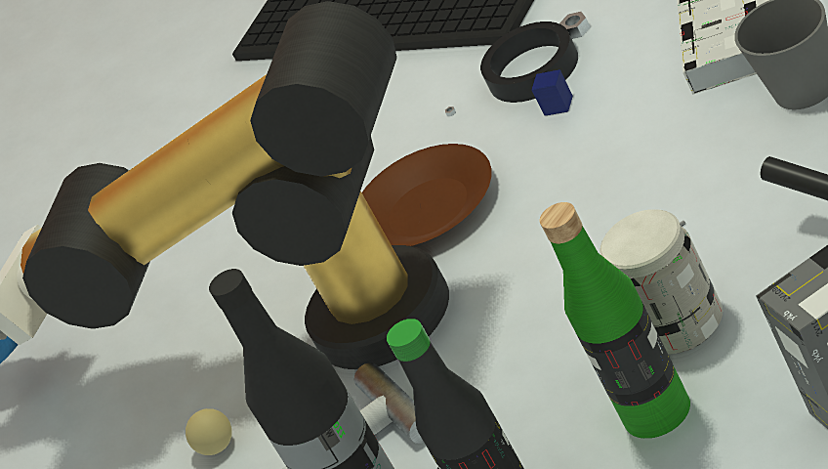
Tell me the distance from the viewpoint to the ball at (208, 432). Report lengths in m. Digits only. 2.39
Is the distance from the camera to the block at (552, 93) greater than the distance to the bottle at (449, 406)? Answer yes or no. yes
What's the distance to the jar at (666, 277) from the camera position? Report lengths in m. Digits only. 2.20
